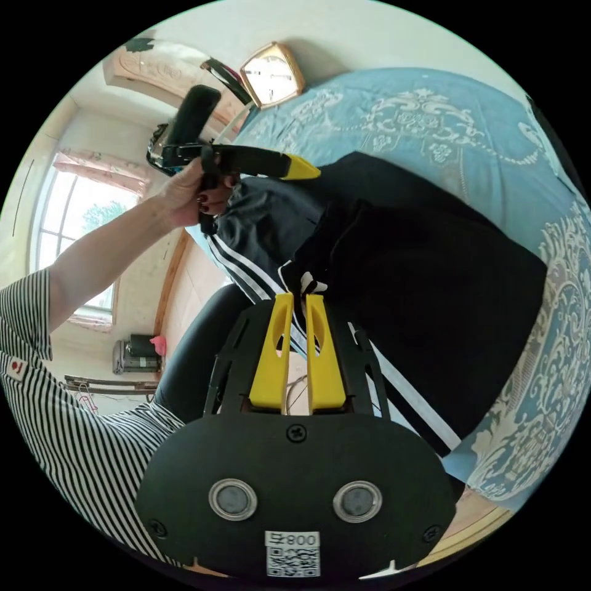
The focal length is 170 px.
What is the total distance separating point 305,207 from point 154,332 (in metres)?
4.367

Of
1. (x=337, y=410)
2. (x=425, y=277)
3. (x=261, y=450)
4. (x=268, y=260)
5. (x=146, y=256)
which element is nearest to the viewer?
(x=261, y=450)

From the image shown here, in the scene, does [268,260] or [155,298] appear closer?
[268,260]

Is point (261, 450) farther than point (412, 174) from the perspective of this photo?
No

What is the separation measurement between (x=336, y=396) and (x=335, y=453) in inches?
0.96

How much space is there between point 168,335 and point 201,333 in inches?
132.75

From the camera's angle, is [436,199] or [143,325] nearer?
[436,199]

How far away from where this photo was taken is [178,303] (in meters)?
2.598

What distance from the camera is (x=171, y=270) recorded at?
9.597 ft

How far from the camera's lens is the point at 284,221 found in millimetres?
335

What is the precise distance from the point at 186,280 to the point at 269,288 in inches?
113.09

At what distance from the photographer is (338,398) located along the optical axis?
0.202 feet

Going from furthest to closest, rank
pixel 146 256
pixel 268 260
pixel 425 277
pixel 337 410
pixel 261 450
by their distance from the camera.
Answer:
pixel 146 256 → pixel 268 260 → pixel 425 277 → pixel 337 410 → pixel 261 450

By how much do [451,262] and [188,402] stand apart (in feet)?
1.724

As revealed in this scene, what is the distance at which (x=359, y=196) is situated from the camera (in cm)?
24.6

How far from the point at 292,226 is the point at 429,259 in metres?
0.246

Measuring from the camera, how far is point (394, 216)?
20.8 centimetres

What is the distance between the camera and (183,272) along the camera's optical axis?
8.738ft

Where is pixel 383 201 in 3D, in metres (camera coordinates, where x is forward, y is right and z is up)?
(0.222, 0.131, 0.153)

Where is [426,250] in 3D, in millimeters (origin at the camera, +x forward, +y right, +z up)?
(179, 163, 64)

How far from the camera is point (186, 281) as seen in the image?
2469mm

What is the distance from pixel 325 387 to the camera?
0.065 m

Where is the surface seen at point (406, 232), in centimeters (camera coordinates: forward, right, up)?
(19.8, 14.6, 9.4)
